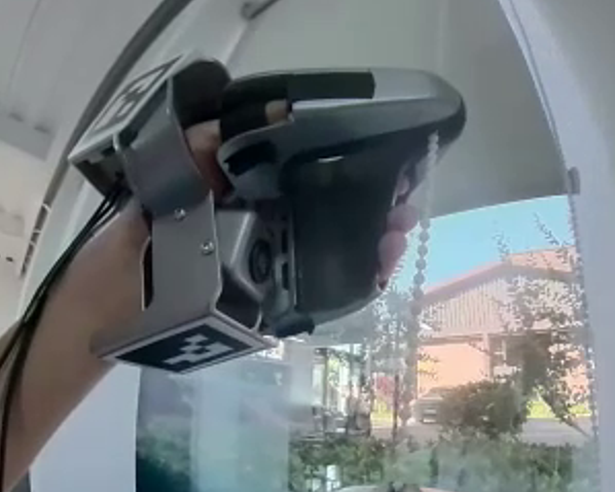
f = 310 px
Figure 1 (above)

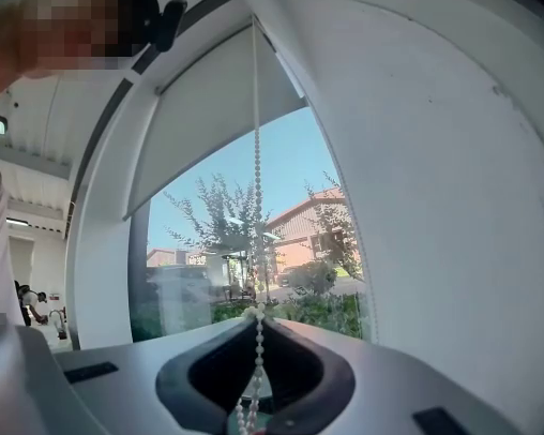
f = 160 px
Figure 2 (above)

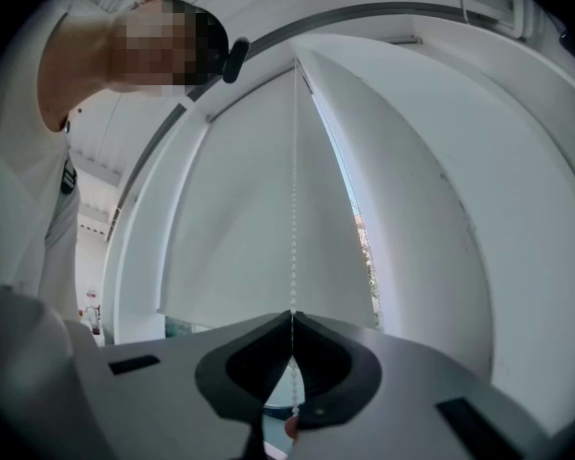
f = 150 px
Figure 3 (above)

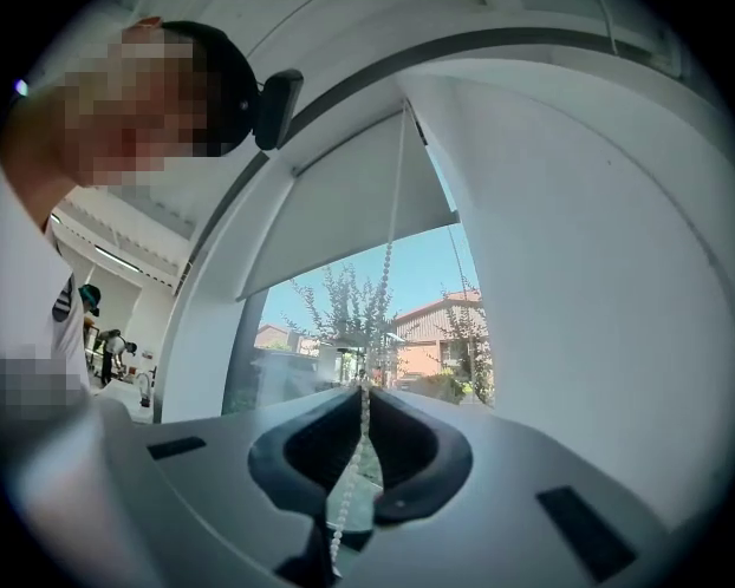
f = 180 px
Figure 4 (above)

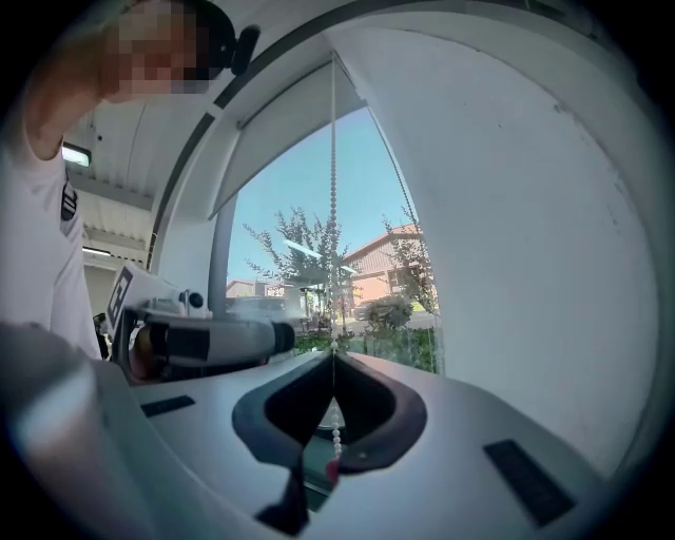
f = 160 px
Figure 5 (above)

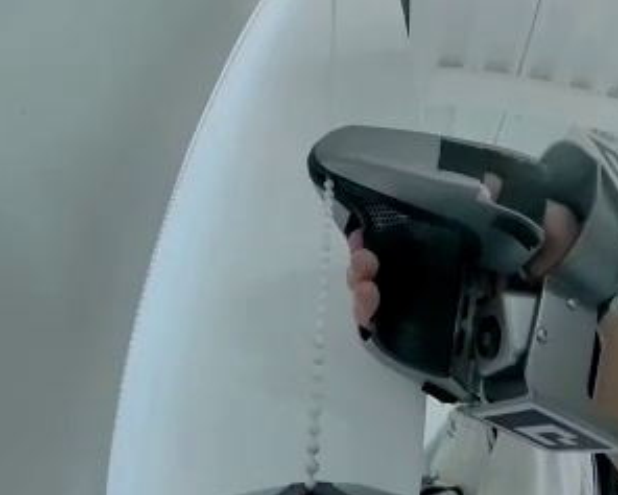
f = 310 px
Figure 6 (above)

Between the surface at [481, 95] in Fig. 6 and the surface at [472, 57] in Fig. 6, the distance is 18.7 cm.
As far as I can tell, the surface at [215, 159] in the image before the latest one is 61.7 cm from the camera.
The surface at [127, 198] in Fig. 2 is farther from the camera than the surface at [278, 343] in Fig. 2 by 45.1 cm.
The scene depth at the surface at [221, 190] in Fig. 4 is 117.1 cm.
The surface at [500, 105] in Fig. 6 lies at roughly 141.7 cm from the camera.
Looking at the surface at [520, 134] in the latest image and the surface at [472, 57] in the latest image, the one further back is the surface at [520, 134] in the latest image.
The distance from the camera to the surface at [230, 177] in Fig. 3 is 46.2 cm.
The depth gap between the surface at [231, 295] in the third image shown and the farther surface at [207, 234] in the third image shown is 11.5 cm.
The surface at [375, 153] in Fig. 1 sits 14.6 cm from the camera.
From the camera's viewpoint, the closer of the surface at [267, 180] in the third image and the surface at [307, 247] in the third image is the surface at [307, 247] in the third image.
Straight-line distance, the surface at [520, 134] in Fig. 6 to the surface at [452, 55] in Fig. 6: 64.7 cm.
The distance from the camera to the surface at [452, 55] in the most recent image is 141.2 cm.
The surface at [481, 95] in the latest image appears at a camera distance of 142.4 cm.
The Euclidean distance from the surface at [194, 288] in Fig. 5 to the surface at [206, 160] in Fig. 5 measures 64.2 cm.
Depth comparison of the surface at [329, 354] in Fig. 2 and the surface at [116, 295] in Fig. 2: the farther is the surface at [116, 295] in Fig. 2.
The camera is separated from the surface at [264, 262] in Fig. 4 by 59.1 cm.
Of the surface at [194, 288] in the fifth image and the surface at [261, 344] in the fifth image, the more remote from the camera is the surface at [194, 288] in the fifth image.
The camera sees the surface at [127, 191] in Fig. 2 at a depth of 54.3 cm.
